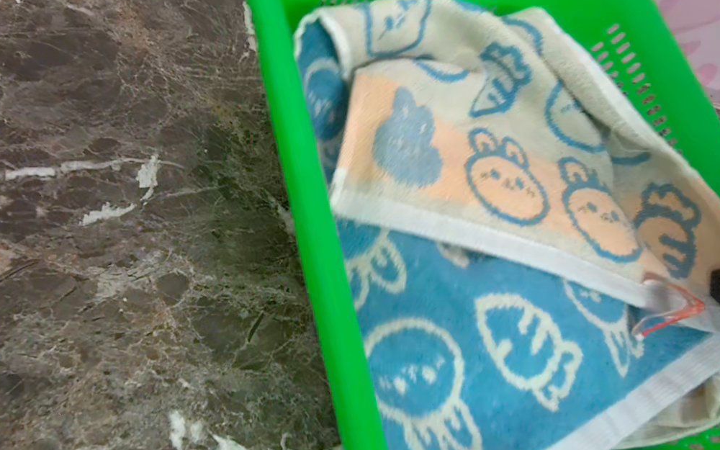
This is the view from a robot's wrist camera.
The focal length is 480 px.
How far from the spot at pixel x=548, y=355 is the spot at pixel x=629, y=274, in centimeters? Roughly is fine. 7 cm
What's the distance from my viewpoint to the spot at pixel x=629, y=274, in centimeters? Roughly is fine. 28 cm
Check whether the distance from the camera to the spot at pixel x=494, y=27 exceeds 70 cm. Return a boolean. false
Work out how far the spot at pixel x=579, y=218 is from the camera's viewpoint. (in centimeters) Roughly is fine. 28 cm
